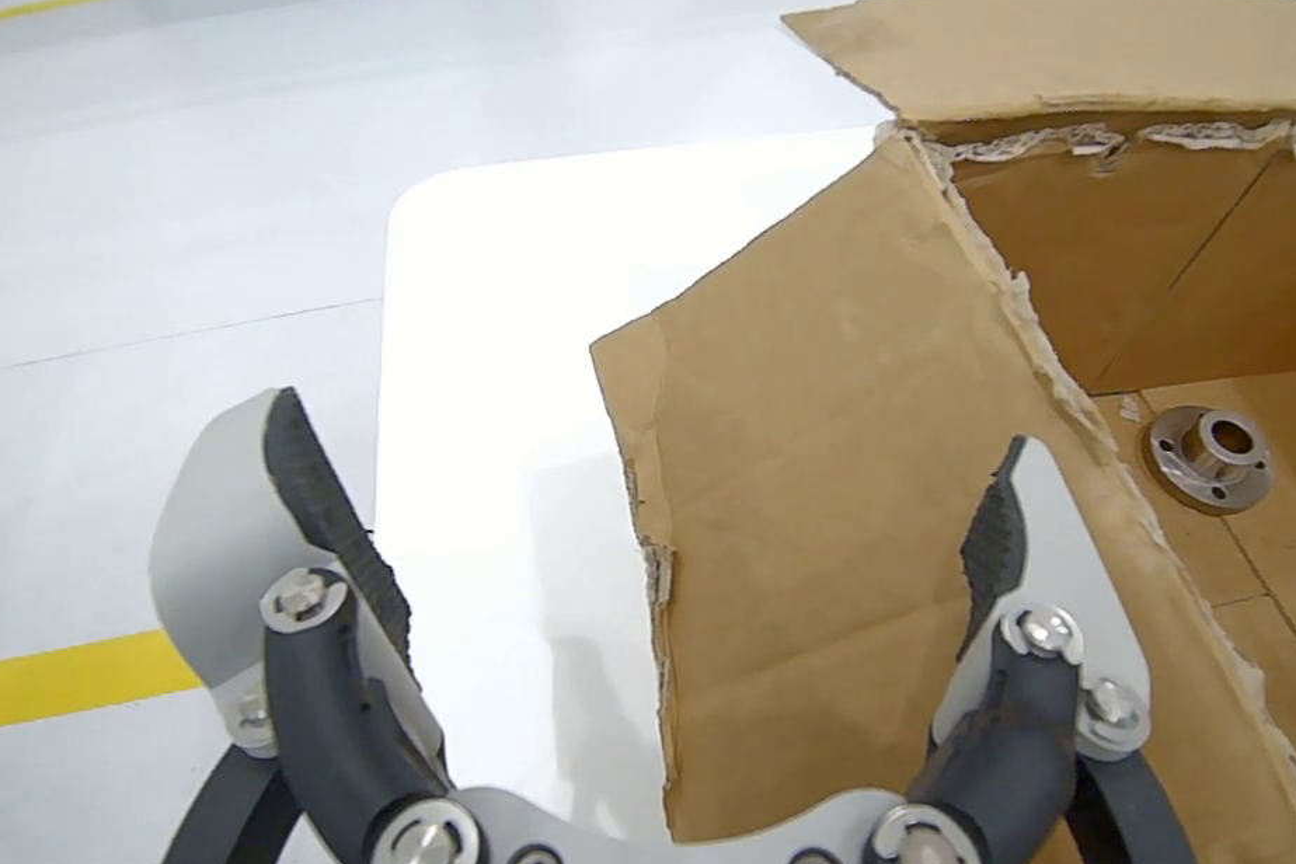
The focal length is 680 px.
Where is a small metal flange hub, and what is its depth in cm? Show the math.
Location: (1209, 457)
Edge pixels: (1144, 450), (1273, 471)
Size in pixels = sqrt((1273 - 1144)^2 + (471 - 450)^2) = 131 px
True size ≈ 6.3 cm
Distance from the camera = focal length * true size / size in pixels = 680 * 6.3 / 131 = 32.7 cm
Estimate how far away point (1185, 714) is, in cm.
10.5
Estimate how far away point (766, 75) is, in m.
1.732
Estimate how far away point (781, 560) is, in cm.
16.8
